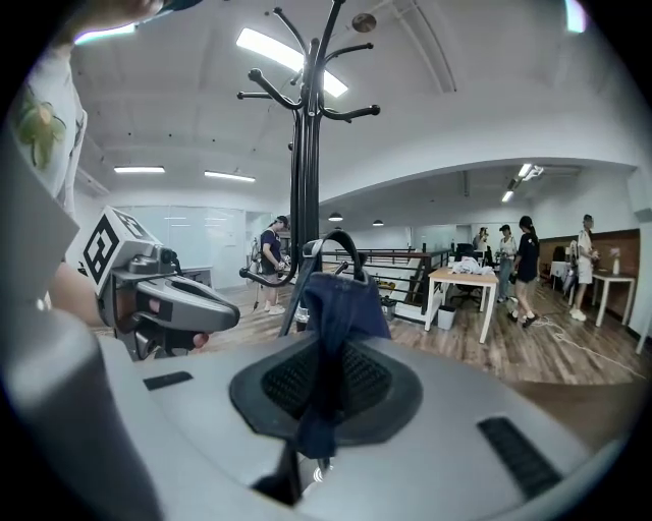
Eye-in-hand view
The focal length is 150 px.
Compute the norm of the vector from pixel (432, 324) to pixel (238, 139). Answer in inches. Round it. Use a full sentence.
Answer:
Pixel (432, 324) and pixel (238, 139) are 208 in apart.
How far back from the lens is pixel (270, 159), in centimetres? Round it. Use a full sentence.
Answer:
From the lens, pixel (270, 159) is about 364 cm away.
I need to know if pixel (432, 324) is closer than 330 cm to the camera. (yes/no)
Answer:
yes
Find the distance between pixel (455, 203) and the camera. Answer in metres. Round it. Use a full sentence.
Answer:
The distance between the lens and pixel (455, 203) is 3.78 m.
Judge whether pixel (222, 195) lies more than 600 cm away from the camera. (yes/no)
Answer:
no
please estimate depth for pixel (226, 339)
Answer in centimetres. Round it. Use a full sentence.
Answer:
The camera sees pixel (226, 339) at a depth of 164 cm.
